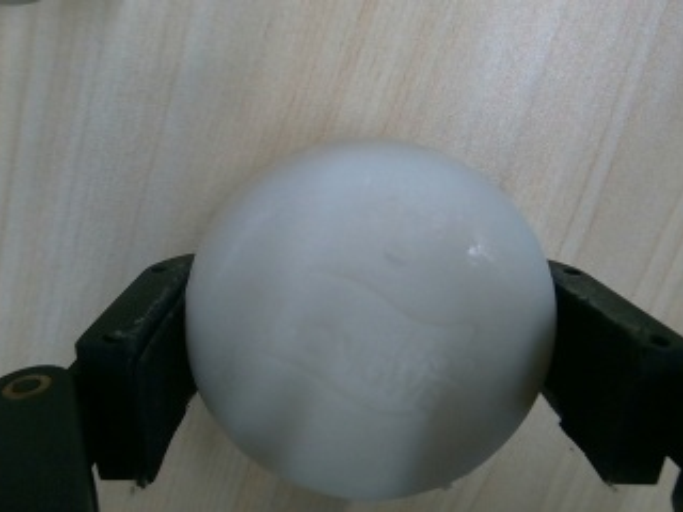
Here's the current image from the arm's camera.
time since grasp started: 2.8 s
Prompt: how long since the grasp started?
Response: It's been 2.8 s since the grasp started.

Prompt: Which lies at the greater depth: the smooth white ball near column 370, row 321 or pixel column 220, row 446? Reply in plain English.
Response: Between the smooth white ball near column 370, row 321 and pixel column 220, row 446, the more distant from the lens is pixel column 220, row 446.

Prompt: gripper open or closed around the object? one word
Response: Closed

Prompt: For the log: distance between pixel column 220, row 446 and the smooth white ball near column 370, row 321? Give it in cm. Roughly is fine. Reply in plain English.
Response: The real-world distance between pixel column 220, row 446 and the smooth white ball near column 370, row 321 is approximately 8 cm.

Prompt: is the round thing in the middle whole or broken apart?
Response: It looks whole.

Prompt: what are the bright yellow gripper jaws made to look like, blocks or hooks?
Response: The jaws are black rather than yellow, and they look like blocks.

